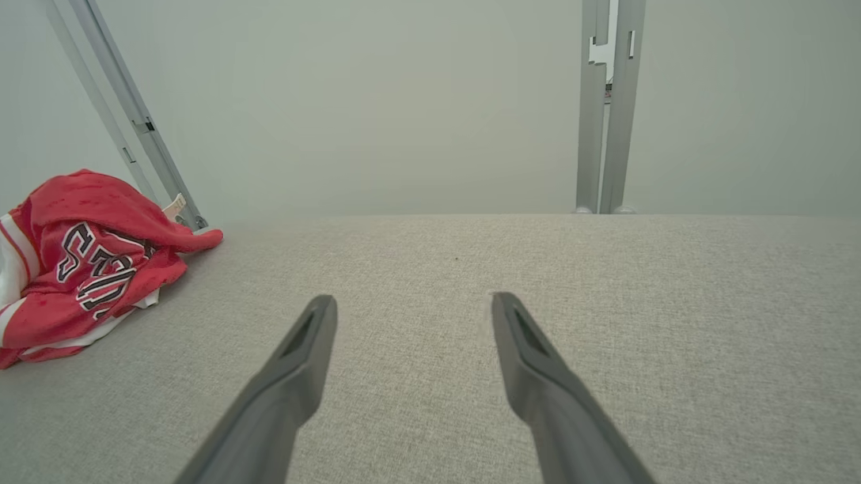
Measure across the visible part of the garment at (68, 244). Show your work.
Physical size ≈ 14.5 cm
Edges: (39, 187), (111, 329)
Size in the image = √((111 - 39)² + (329 - 187)²) = 159 px
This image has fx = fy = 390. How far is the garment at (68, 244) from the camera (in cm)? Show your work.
Distance from the camera = focal length · physical size / size in the image = 390 · 14.5 / 159 = 35.6 cm
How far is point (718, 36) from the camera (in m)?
0.493
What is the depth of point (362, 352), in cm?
27.5
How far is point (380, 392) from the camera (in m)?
0.243
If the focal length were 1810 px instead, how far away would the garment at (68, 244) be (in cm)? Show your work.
Distance from the camera = focal length · physical size / size in the image = 1810 · 14.5 / 159 = 165.1 cm
